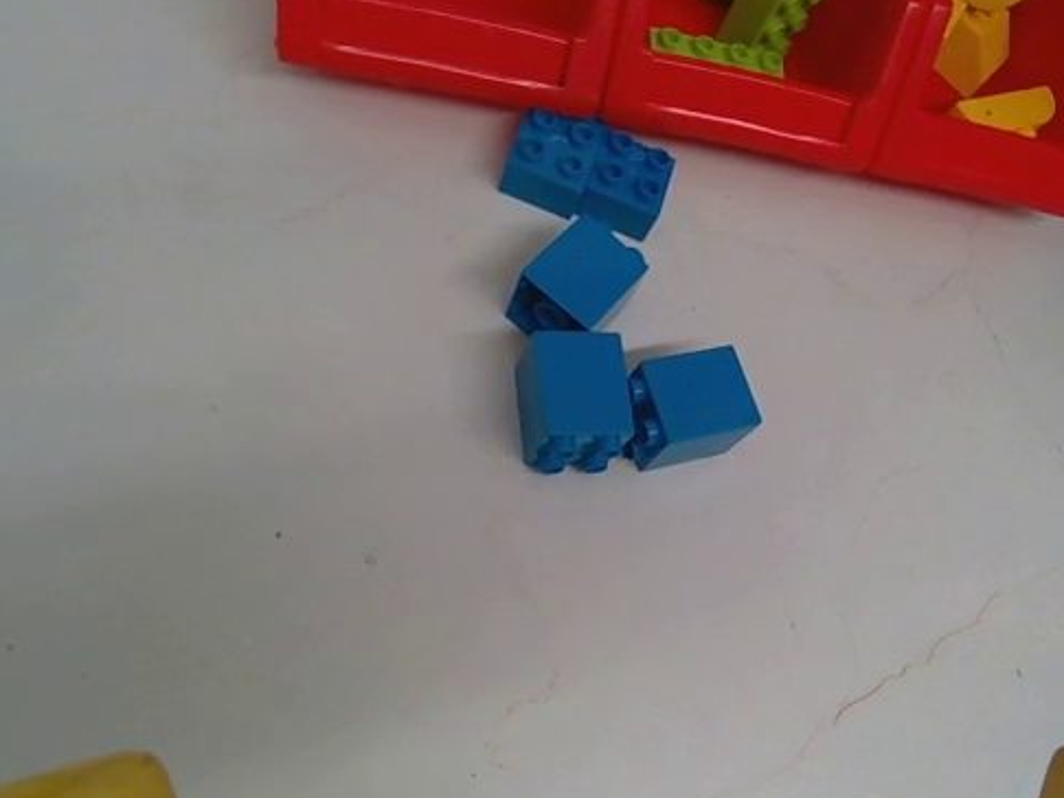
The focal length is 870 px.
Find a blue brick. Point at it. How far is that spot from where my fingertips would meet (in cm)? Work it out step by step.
Where the fingertips would meet: at (605, 795), depth ≈ 9.4 cm
Blue brick: at (694, 408), depth ≈ 30.1 cm
Forward = object depth - fingertip depth = 30.1 - 9.4 = 20.7 cm
Right of the fingertips ≈ 3.4 cm
Down from the fingertips ≈ -5.8 cm
Straight-line distance = √(forward² + right² + down²) = √(20.7² + 3.4² + (-5.8)²) = 21.8 cm
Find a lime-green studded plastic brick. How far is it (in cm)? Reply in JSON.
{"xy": [665, 38], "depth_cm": 36.1}
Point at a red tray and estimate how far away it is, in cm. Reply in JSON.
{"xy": [518, 27], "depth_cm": 31.7}
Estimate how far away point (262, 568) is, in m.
0.27
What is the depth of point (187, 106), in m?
0.32
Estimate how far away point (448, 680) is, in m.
0.28
